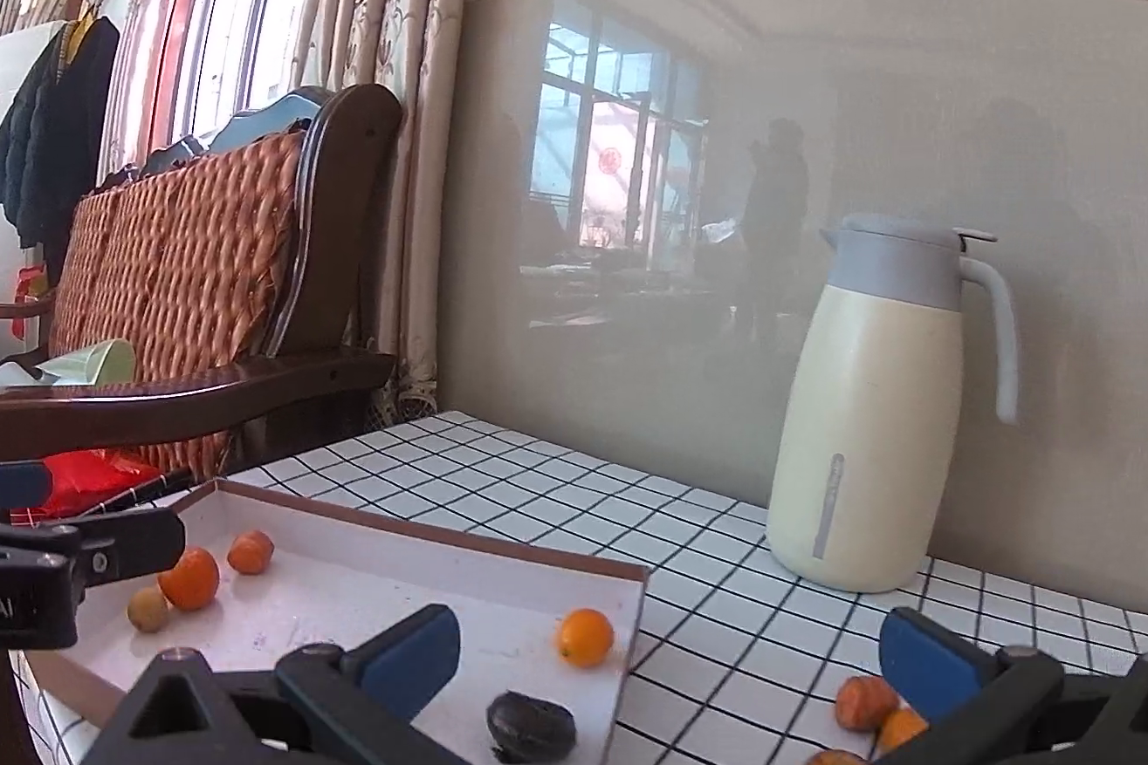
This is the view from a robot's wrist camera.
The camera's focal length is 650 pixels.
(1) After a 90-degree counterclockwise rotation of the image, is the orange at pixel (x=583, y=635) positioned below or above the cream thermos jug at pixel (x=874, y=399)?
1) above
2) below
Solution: 2
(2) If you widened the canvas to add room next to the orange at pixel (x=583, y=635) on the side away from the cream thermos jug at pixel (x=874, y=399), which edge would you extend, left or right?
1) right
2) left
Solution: 2
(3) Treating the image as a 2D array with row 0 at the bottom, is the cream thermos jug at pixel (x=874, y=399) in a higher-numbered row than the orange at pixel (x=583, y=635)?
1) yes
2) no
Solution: 1
